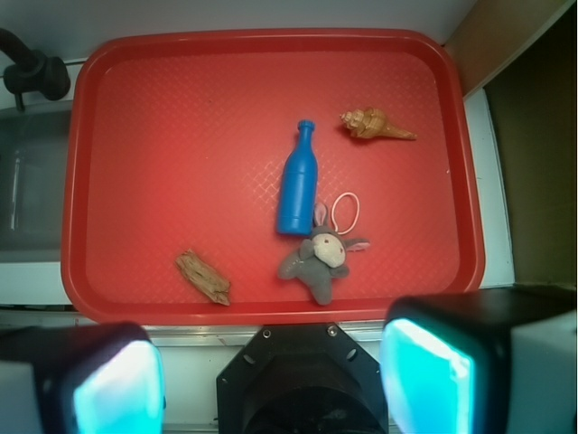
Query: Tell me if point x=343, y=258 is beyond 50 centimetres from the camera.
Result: no
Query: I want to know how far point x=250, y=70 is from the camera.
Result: 30.9 centimetres
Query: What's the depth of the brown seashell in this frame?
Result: 27.9 centimetres
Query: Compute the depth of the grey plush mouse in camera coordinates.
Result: 25.2 centimetres
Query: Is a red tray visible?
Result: yes
